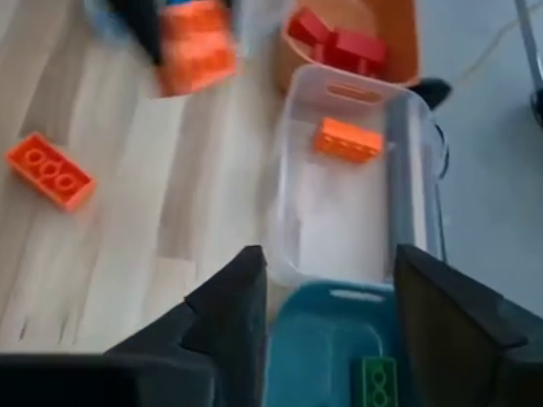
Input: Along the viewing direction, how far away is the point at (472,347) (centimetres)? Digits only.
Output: 6.4
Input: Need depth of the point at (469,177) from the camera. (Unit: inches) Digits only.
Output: 65.8
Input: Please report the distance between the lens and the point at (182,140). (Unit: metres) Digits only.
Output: 0.424
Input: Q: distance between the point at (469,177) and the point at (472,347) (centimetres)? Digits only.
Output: 177.4
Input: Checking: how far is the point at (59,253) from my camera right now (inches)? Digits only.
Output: 14.1
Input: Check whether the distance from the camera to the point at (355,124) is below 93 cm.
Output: Yep.
